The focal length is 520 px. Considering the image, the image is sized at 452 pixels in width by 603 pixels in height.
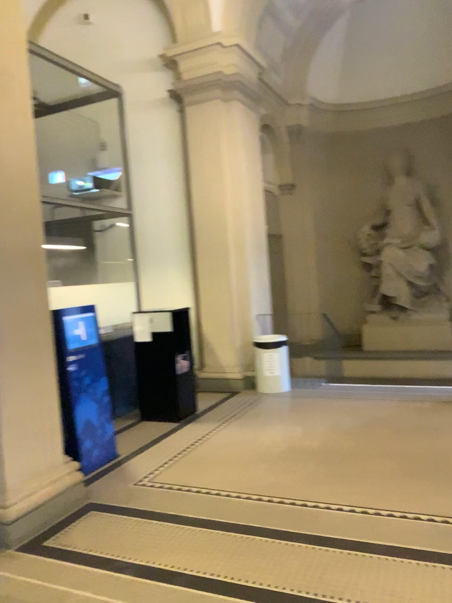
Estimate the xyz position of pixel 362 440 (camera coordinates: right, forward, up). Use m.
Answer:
(1.22, 4.64, -1.23)

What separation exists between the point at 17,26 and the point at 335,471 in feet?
12.8

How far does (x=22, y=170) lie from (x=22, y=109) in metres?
0.40

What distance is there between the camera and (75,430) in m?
4.40

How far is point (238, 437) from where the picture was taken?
4.93m

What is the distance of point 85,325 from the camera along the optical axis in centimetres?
440

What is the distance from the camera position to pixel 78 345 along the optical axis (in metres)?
4.33

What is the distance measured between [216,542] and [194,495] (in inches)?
26.7

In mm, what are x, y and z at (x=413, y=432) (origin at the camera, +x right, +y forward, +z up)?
(1713, 4759, -1197)

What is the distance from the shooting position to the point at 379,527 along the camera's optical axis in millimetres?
3105

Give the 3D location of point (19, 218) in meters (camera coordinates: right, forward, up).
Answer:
(-1.40, 3.52, 0.56)

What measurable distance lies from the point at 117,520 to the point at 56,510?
481 mm

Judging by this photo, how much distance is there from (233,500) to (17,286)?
208 cm

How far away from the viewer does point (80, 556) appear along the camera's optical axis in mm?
2981

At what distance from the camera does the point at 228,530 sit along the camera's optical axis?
318 centimetres

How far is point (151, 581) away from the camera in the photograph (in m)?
2.70

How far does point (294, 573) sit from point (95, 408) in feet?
7.84

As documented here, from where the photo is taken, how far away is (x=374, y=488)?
3.64 meters
